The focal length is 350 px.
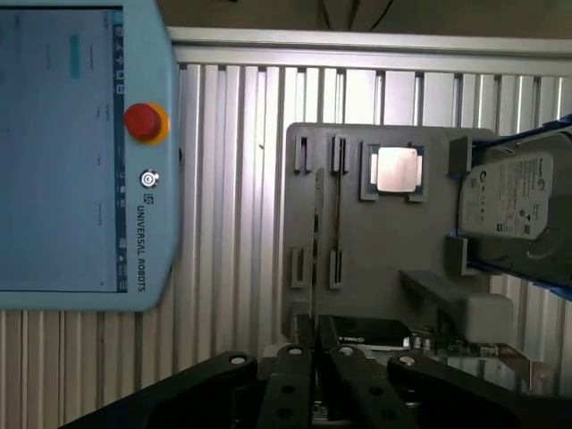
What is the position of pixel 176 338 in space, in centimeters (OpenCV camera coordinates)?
(-11.2, 12.4, 36.2)

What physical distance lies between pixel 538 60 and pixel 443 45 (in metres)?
0.10

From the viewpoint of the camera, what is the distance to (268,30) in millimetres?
352

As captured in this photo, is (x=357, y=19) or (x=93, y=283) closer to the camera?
(x=93, y=283)

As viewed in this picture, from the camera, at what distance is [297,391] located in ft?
0.28

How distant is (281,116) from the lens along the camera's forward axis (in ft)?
1.18

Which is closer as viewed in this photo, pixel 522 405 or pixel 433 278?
pixel 522 405

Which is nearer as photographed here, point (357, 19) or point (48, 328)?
point (48, 328)

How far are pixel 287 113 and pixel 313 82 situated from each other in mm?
41

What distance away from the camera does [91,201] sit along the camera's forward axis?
1.063 ft

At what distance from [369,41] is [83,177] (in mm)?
306

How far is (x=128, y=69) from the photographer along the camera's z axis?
0.31 metres

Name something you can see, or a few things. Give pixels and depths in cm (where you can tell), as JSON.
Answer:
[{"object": "grey fixture tray", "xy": [384, 250], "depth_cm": 35.0}, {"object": "processor chip", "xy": [398, 171], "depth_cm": 33.5}, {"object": "ram", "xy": [318, 228]}, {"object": "red button", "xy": [142, 121], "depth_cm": 29.6}, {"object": "hard drive", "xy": [510, 200], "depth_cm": 26.4}]

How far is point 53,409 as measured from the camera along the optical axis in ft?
1.19

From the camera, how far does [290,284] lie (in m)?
0.35

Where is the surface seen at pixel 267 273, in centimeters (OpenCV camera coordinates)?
(-1.8, 5.7, 36.1)

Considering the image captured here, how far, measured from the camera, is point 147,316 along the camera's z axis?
0.36 meters

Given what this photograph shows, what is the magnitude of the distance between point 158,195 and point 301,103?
0.549 feet
